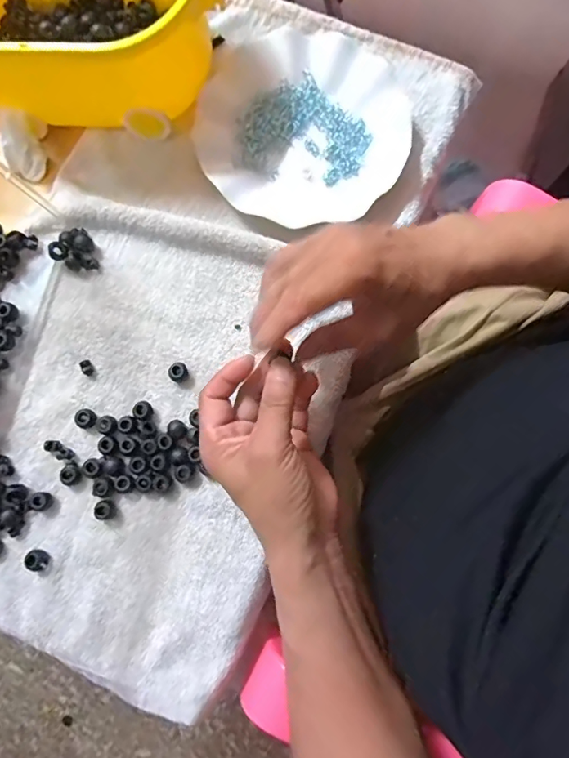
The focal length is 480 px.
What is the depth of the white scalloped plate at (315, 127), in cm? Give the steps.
Endpoints: (191, 130), (413, 130)
Real size: about 19.6 cm
Size in the image = 413 - 191 = 222 px
Distance from the camera = focal length * real size / size in the image = 480 * 19.6 / 222 = 42.4 cm
